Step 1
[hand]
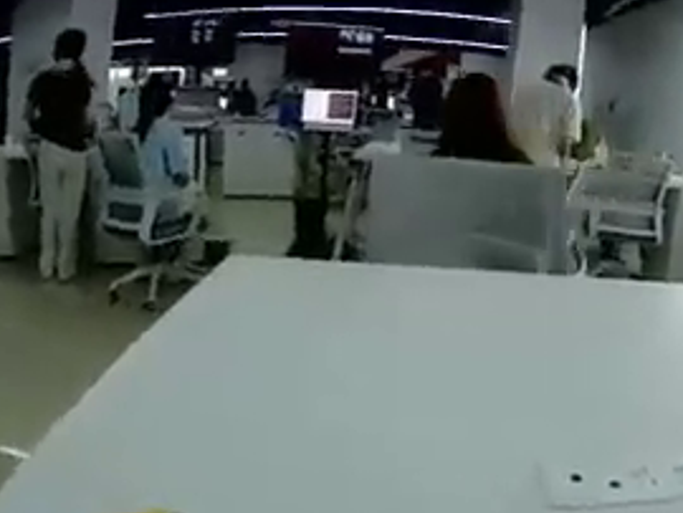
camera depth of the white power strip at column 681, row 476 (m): 0.4
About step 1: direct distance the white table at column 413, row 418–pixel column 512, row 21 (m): 5.6
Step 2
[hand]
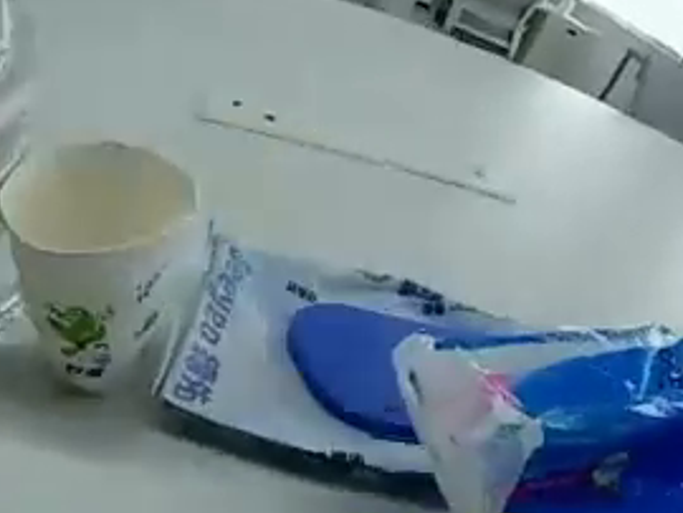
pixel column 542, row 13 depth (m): 2.9
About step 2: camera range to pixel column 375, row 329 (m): 0.3
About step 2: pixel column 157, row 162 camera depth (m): 0.2
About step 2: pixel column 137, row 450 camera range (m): 0.2
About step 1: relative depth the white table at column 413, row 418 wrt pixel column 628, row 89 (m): -4.5
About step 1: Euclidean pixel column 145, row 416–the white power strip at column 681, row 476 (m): 0.5
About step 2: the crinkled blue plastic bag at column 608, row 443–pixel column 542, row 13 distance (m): 3.4
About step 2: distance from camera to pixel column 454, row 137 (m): 0.5
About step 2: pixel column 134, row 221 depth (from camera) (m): 0.2
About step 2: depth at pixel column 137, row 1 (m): 0.6
